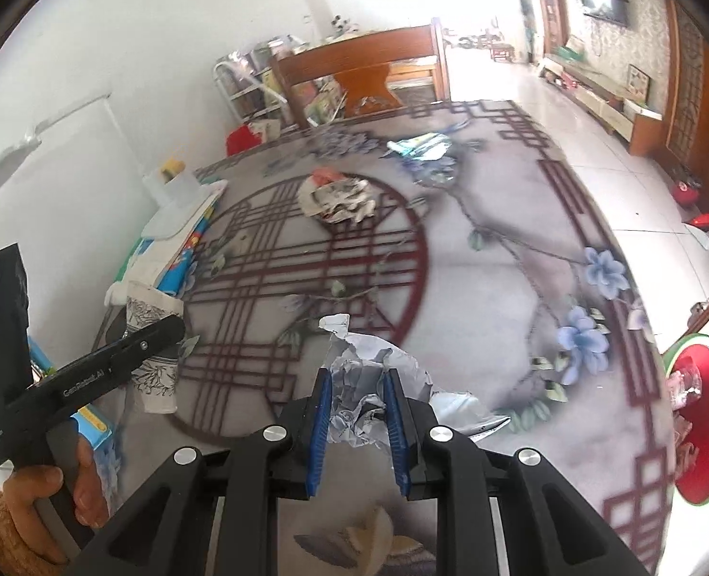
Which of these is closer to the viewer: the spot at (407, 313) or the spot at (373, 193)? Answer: The spot at (407, 313)
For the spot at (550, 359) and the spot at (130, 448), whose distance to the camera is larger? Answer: The spot at (130, 448)
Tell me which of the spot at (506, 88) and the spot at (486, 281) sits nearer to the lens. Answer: The spot at (486, 281)
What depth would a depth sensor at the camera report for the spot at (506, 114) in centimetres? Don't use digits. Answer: Forty-four centimetres
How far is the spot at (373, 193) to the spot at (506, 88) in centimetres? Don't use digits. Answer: Three hundred twenty-two centimetres
